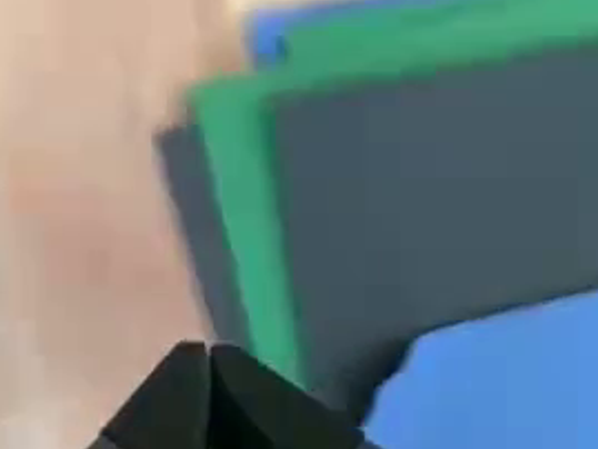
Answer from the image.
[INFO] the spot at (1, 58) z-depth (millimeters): 130
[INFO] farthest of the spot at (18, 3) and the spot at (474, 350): spot at (474, 350)
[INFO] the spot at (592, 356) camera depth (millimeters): 198
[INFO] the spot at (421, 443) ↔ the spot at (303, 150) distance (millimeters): 76
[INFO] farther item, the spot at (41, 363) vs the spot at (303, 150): spot at (303, 150)
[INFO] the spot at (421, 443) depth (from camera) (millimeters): 177
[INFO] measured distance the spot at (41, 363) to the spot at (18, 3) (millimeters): 70
